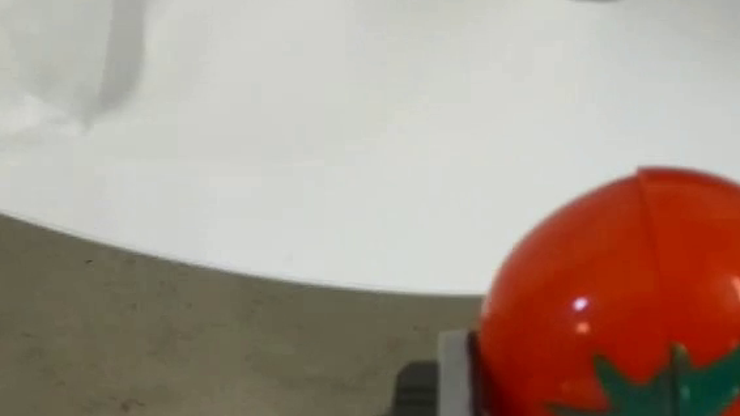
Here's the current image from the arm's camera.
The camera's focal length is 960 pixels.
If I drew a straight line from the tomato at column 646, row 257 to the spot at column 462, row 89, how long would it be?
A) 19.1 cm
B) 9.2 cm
A
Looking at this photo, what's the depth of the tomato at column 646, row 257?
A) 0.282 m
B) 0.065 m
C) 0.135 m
C
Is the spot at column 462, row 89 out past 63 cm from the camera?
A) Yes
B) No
B
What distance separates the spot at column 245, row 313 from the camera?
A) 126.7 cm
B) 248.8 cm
A
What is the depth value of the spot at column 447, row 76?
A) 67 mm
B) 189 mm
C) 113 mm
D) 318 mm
D
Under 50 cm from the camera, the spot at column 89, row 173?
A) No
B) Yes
B
